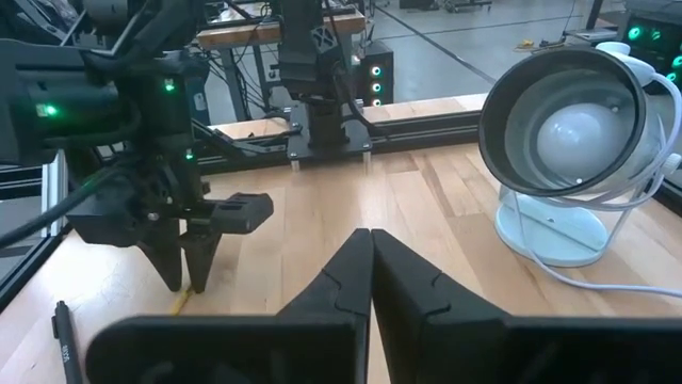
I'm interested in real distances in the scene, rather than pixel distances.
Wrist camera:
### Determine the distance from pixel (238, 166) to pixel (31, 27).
About 28.5 cm.

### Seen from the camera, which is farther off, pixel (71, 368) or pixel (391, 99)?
Pixel (391, 99).

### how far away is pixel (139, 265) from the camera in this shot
About 38.0 cm.

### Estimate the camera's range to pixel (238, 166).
About 52.5 cm.

